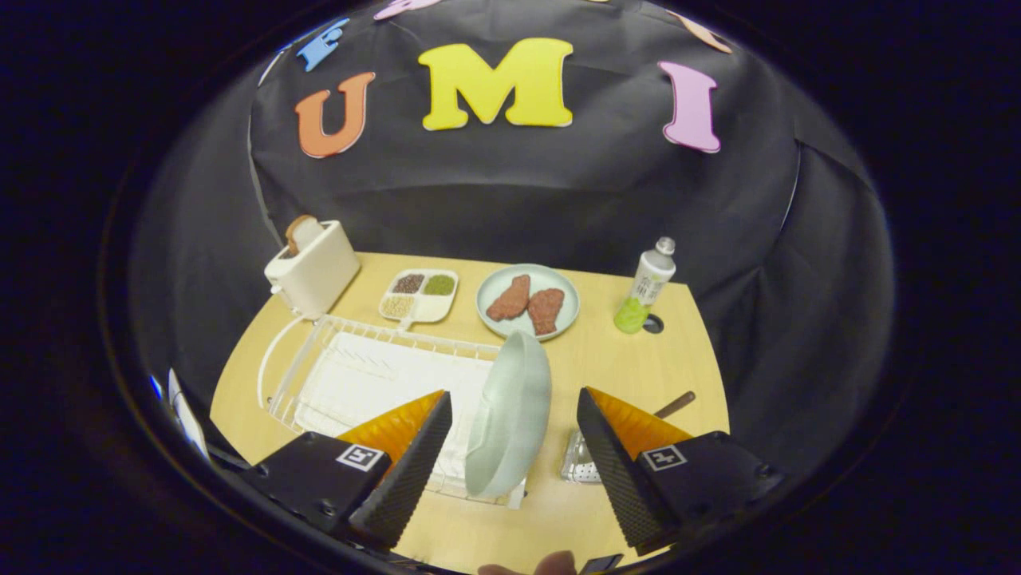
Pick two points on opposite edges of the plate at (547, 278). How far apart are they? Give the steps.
True size ≈ 20.5 cm
Edge pixels: (476, 296), (579, 306)
Apparent size = √((579 − 476)² + (306 − 296)²) = 103 px
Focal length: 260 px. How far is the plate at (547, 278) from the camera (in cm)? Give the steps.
Depth = focal length × true size ÷ apparent size = 260 × 20.5 ÷ 103 = 51.7 cm
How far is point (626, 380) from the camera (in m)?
0.379
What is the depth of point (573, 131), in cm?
44.6
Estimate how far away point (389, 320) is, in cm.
46.4
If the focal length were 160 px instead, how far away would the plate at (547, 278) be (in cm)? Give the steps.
Depth = focal length × true size ÷ apparent size = 160 × 20.5 ÷ 103 = 31.8 cm
